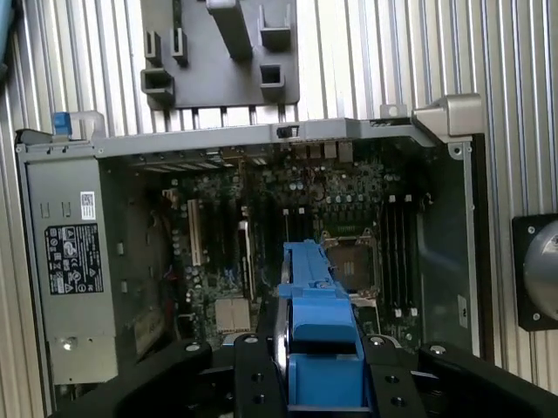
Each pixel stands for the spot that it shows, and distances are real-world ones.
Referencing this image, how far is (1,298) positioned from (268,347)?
0.563 meters

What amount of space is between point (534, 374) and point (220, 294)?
0.456 meters

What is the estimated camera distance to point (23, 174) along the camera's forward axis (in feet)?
0.995

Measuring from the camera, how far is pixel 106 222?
1.033 feet

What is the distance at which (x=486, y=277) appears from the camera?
0.303 metres

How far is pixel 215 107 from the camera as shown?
46.1cm

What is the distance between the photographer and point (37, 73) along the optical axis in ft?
1.533

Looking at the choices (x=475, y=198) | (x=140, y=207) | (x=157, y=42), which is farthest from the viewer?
(x=157, y=42)

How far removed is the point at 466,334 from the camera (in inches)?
13.19

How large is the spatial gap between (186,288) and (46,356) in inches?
6.76

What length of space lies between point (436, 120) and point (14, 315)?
0.602 meters

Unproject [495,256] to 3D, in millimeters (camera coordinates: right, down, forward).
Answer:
(299, 63, 471)

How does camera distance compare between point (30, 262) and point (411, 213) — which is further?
point (411, 213)

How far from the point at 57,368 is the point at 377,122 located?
0.377m

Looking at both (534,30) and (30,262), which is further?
(534,30)

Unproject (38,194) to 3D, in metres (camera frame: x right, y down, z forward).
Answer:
(-0.220, -0.015, 0.307)

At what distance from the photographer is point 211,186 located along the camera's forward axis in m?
0.452

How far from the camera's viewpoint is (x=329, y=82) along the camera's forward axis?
458mm

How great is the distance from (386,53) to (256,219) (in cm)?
28.3

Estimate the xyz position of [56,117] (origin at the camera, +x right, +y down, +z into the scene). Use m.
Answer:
(-0.202, -0.085, 0.304)

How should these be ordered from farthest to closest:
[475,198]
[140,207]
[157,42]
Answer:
1. [157,42]
2. [140,207]
3. [475,198]

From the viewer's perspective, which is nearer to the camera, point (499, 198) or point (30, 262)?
point (30, 262)

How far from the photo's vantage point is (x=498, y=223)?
18.34 inches
